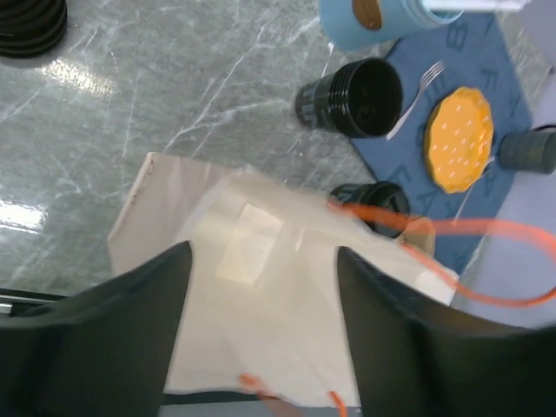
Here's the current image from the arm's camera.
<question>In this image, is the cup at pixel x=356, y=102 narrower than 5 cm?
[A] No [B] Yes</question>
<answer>[A] No</answer>
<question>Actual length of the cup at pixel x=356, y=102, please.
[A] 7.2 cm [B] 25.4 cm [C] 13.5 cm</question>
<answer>[C] 13.5 cm</answer>
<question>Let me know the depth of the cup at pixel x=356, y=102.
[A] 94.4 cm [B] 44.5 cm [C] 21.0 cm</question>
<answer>[B] 44.5 cm</answer>
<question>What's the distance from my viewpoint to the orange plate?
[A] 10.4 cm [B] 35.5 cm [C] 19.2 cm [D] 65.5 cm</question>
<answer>[D] 65.5 cm</answer>
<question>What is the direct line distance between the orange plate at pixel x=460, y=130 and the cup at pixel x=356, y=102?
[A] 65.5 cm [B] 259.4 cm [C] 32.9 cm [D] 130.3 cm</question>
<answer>[C] 32.9 cm</answer>
